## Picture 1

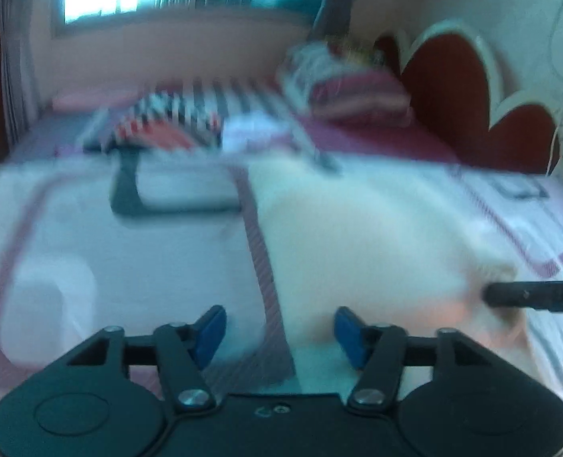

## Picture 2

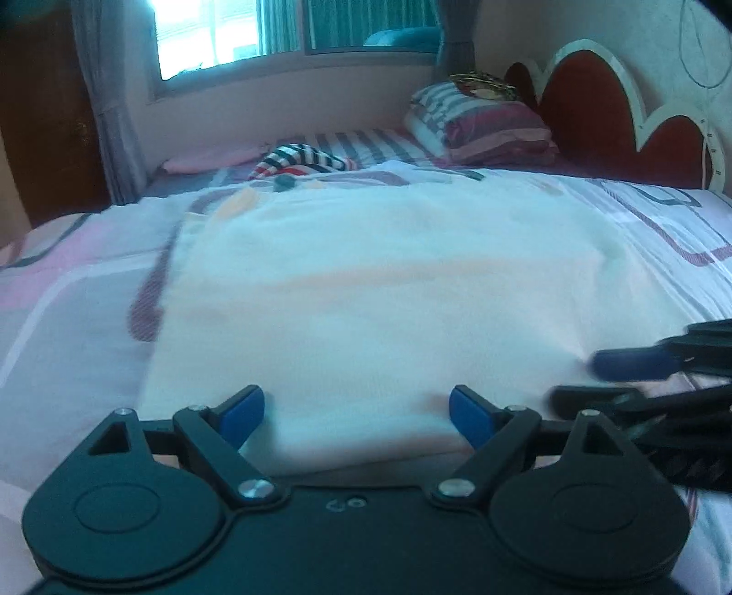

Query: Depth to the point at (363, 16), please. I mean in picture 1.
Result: 144.8 cm
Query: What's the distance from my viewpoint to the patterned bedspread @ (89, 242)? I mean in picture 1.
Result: 20.2 cm
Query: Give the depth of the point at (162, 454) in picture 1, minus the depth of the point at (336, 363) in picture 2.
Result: -13.0 cm
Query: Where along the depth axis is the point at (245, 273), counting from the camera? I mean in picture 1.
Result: 20.6 cm
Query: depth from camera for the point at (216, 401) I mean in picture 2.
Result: 15.2 cm
